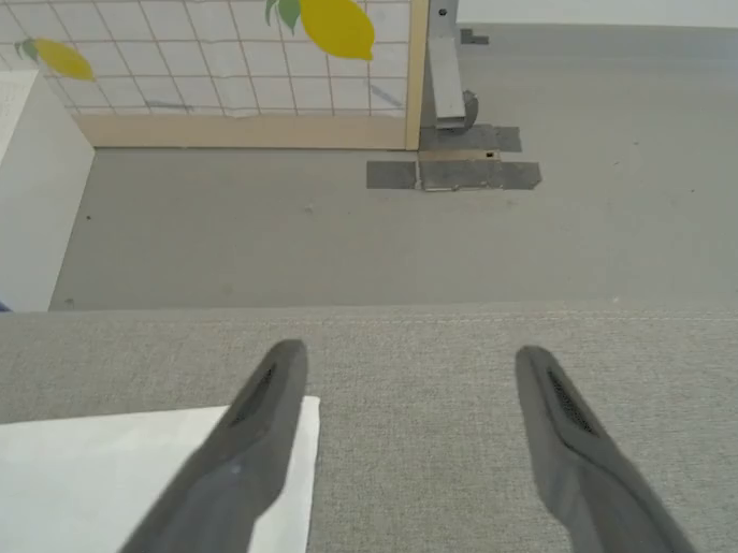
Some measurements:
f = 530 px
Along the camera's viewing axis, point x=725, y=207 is 29.1 in out.
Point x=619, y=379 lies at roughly 10.0 in from the camera.
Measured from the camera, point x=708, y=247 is 27.9 in away.
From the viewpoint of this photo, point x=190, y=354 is 10.5 in away.
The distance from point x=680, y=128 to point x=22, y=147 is 36.1 in.
